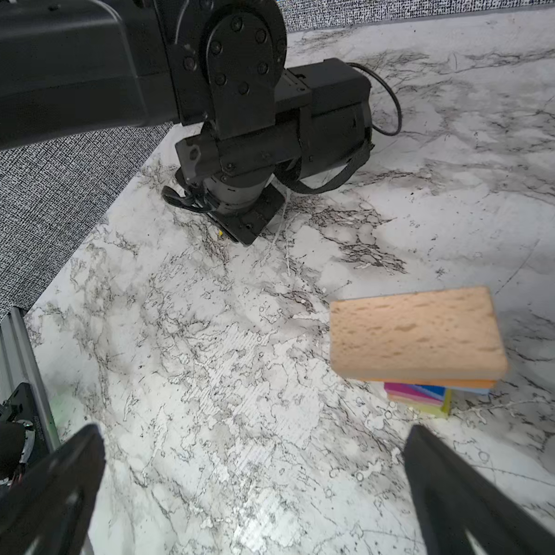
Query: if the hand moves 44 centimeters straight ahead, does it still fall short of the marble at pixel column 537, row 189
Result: no
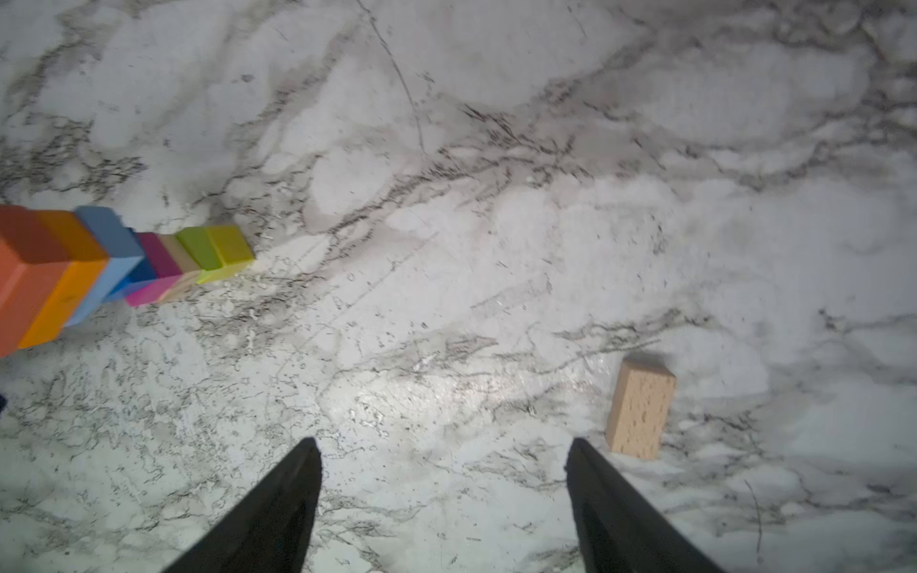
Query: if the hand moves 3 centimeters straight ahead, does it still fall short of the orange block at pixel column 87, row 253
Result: yes
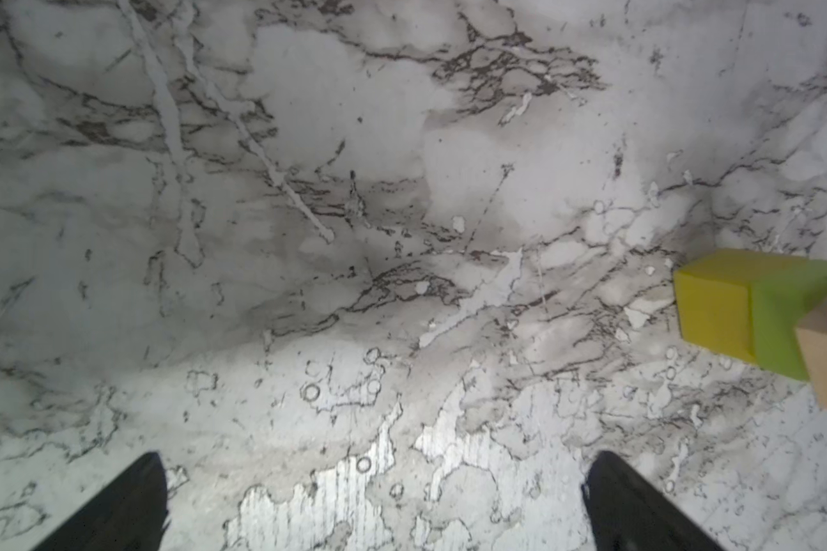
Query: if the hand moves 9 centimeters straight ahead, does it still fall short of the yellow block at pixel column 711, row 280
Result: no
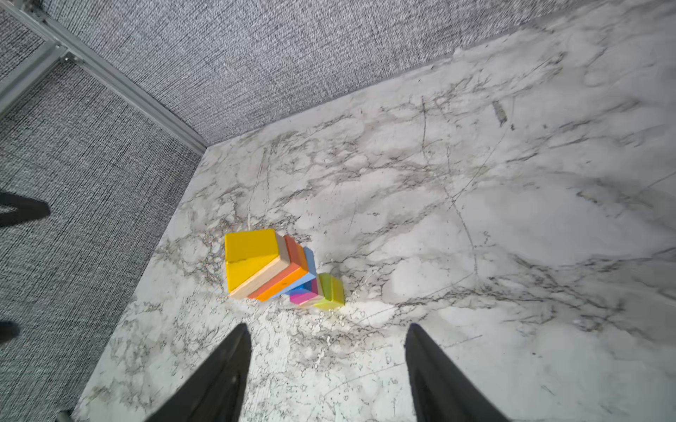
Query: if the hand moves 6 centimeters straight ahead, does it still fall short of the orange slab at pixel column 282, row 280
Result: yes
